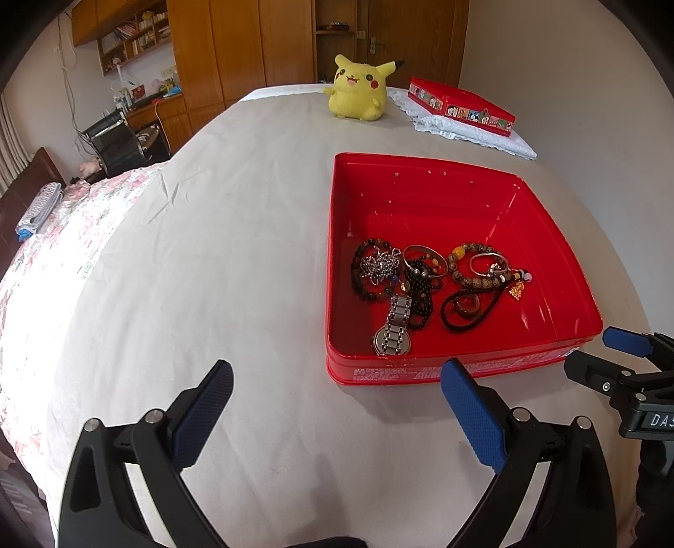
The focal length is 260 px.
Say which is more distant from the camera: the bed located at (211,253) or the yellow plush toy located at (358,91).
yellow plush toy
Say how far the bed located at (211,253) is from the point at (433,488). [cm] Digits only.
31.0
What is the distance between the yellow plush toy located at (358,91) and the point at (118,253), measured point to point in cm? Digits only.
52.6
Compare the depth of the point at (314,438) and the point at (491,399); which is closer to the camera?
point at (491,399)
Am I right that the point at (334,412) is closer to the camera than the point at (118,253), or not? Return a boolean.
true
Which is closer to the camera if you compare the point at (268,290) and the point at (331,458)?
point at (331,458)
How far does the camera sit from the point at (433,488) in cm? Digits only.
13.9
